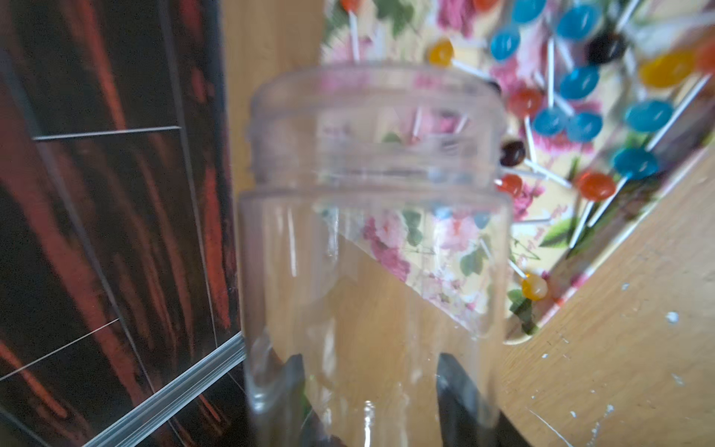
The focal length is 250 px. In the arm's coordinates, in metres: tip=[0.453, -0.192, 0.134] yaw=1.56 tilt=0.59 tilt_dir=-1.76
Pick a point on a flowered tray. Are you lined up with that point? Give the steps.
Flowered tray: at (400, 27)
Going straight down, the gripper lands at: (455, 244)
Error right in the image ≈ -0.047 m
Error up in the image ≈ 0.133 m
Image right, in the arm's axes = (cos(yaw), sin(yaw)) = (cos(1.56), sin(1.56)) = (0.011, 1.000)
Image up, in the arm's axes = (-sin(yaw), cos(yaw)) = (-1.000, 0.011)
Move = error right · image right + error up · image up = -0.047 · (0.011, 1.000) + 0.133 · (-1.000, 0.011) = (-0.134, -0.046) m
New position = tip + move = (0.453, -0.192) + (-0.134, -0.046) = (0.319, -0.238) m
Length of the move = √((-0.134)² + (-0.046)²) = 0.142 m
Lined up (within 0.02 m)? 0.142 ≥ 0.02, so no
